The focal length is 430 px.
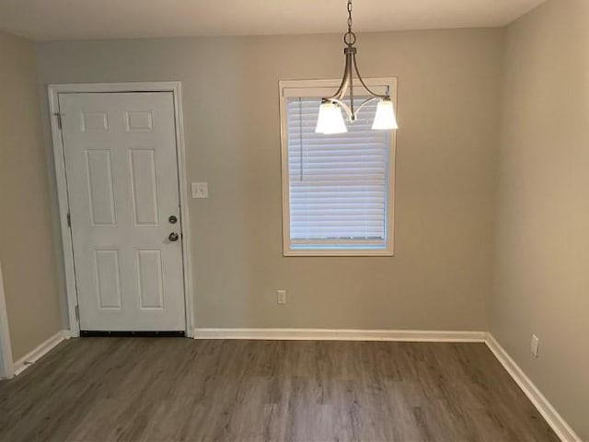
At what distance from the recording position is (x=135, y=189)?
11.3 ft

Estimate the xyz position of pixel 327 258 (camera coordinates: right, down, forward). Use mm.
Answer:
(267, 305, 3490)

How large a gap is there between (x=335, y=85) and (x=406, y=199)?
104 cm

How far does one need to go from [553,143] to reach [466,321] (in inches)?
64.8

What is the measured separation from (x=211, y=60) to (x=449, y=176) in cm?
204

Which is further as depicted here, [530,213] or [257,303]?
[257,303]

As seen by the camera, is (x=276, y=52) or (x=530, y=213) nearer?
(x=530, y=213)

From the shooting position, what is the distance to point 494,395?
2.75 meters

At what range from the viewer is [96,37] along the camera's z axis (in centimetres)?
320

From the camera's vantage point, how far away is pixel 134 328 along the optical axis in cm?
367

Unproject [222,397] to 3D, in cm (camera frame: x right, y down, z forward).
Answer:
(-47, 115, 279)

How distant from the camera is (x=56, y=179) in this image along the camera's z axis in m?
3.47

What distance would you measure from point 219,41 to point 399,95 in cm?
143

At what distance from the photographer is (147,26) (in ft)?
9.62

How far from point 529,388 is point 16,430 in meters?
3.15

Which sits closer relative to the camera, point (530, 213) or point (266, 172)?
point (530, 213)

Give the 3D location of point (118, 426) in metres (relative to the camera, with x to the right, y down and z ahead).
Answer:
(-1.04, 1.21, 2.51)

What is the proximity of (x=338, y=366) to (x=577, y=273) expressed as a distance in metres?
1.69

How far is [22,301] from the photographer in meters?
3.20

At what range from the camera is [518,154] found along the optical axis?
2893mm

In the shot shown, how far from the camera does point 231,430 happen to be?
2.46 meters
